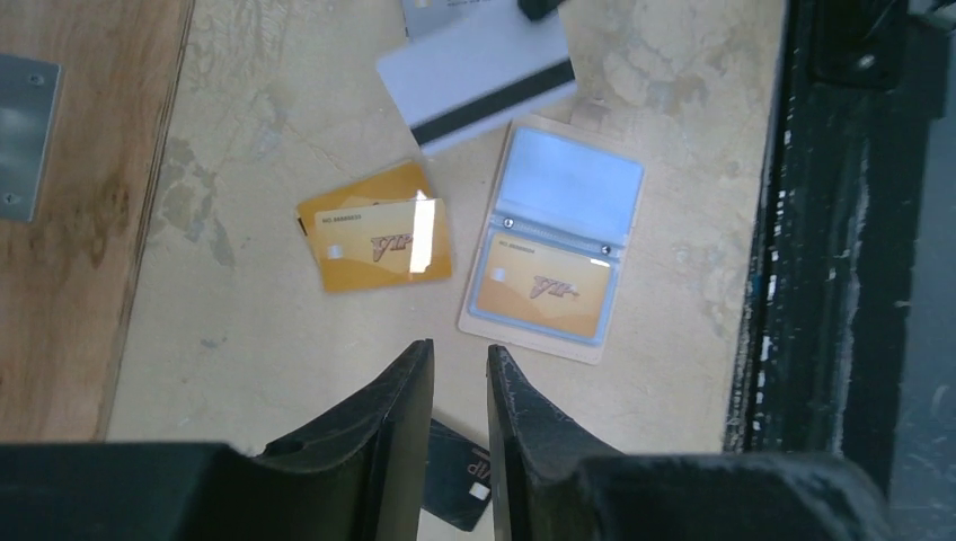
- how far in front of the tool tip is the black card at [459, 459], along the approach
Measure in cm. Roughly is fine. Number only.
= 4
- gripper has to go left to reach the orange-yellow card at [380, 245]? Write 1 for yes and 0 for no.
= 1
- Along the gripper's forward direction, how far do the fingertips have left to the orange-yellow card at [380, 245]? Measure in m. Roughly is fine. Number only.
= 0.15
